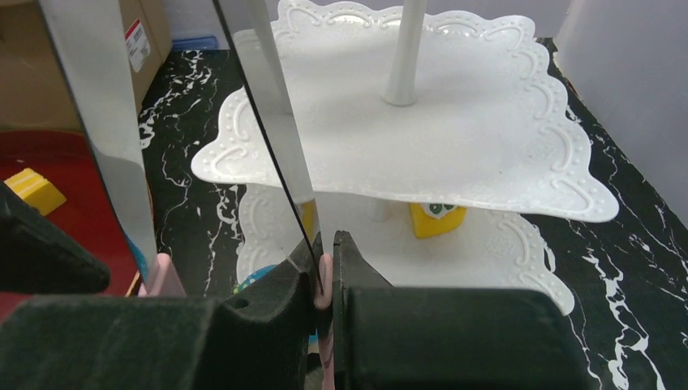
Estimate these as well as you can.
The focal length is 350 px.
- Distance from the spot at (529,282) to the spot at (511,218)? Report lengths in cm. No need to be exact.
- around 6 cm
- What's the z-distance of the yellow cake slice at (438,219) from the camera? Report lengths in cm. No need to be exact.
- around 30 cm
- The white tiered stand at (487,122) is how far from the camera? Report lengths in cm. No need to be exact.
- around 21 cm
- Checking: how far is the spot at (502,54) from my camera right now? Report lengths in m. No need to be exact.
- around 0.25 m
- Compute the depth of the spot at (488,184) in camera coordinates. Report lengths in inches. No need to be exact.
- around 7 in
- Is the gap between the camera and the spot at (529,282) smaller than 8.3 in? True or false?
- false
